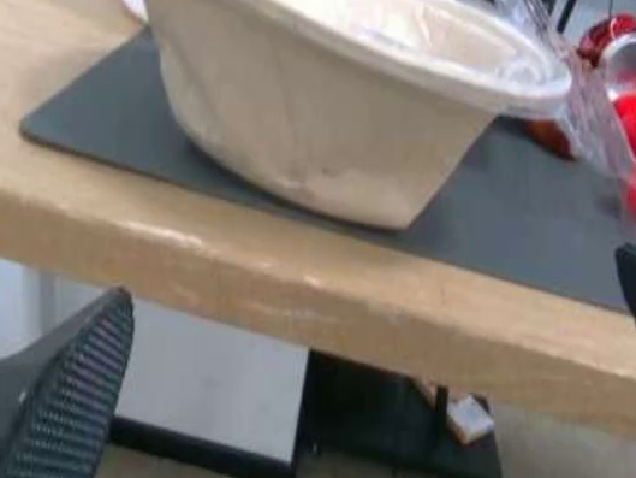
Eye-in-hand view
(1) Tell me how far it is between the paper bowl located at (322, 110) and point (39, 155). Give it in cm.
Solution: 11.0 cm
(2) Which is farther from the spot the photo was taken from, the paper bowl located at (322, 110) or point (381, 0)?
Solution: point (381, 0)
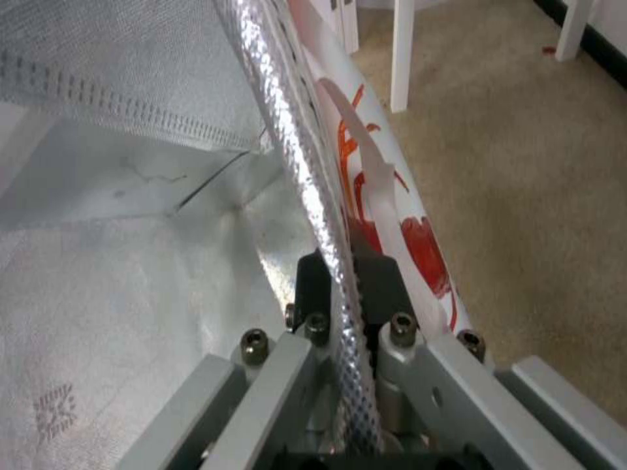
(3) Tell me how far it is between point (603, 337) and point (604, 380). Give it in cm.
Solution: 6.7 cm
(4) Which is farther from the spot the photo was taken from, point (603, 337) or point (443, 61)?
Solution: point (443, 61)
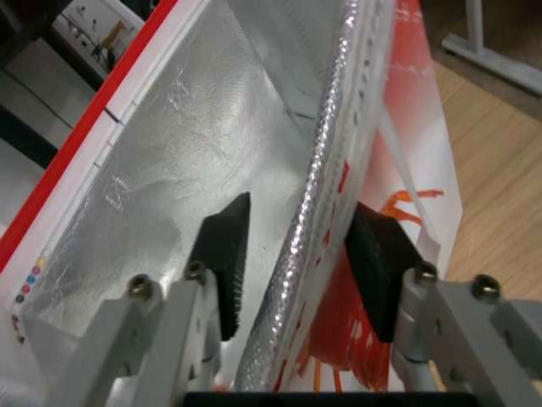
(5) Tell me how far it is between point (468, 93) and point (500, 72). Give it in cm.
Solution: 100.2 cm
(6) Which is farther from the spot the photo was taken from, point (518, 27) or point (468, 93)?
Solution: point (518, 27)
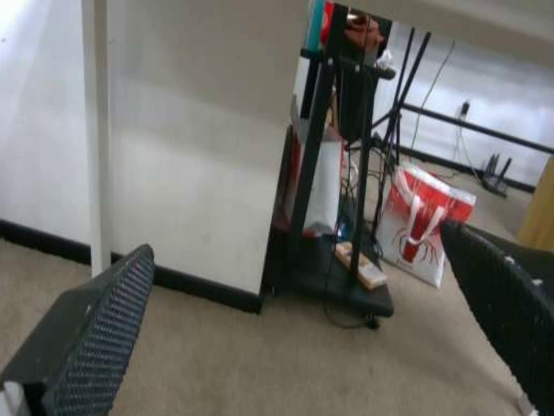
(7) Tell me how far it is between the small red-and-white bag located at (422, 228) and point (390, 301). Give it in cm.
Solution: 33.7 cm
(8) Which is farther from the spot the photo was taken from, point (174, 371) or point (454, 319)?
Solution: point (454, 319)
